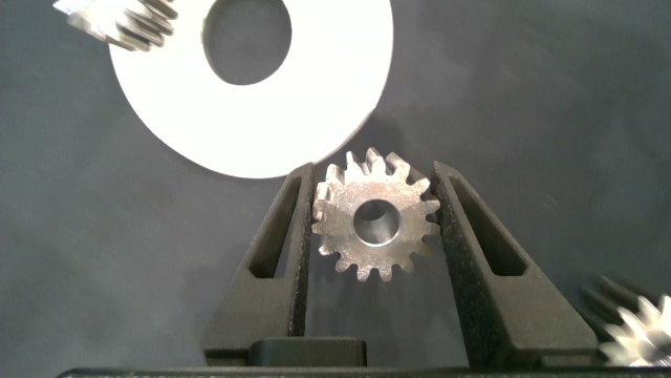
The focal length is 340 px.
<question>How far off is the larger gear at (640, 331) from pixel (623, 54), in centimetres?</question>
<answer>approx. 14.5 centimetres</answer>
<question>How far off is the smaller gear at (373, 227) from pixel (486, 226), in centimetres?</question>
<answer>approx. 3.6 centimetres</answer>
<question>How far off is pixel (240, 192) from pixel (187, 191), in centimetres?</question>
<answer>approx. 3.1 centimetres</answer>
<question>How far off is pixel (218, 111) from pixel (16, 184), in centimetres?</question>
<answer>approx. 12.9 centimetres</answer>
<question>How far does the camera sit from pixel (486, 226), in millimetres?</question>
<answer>approx. 93 millimetres</answer>
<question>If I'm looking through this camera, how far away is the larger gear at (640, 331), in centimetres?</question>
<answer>approx. 18.1 centimetres</answer>
